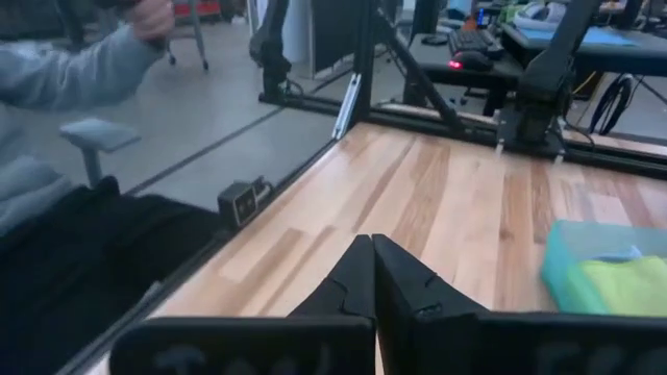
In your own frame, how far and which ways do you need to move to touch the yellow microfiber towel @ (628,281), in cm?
right: 26.9; down: 13.9; forward: 17.3
